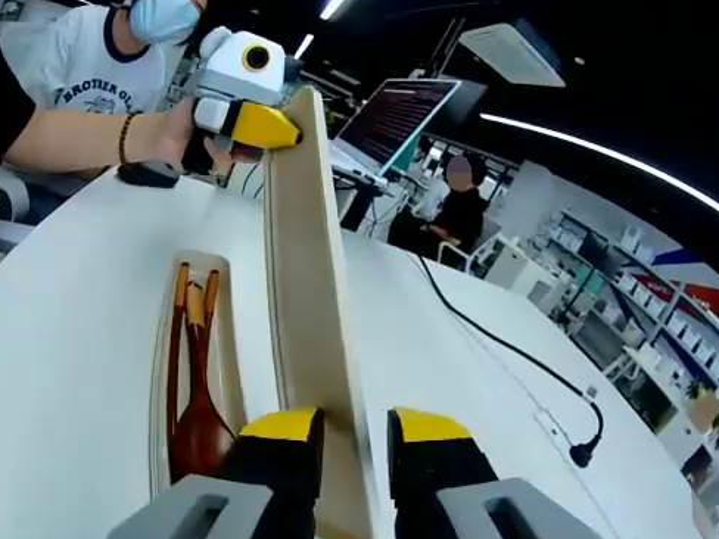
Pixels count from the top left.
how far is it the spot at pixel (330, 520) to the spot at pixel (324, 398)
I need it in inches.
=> 2.2 inches
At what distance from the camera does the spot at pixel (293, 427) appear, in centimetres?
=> 8.6 centimetres
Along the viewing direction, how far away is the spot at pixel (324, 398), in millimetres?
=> 117 millimetres
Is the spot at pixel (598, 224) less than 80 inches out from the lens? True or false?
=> False
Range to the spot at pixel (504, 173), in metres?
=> 5.445 metres
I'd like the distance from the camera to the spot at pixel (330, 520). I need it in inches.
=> 3.9 inches
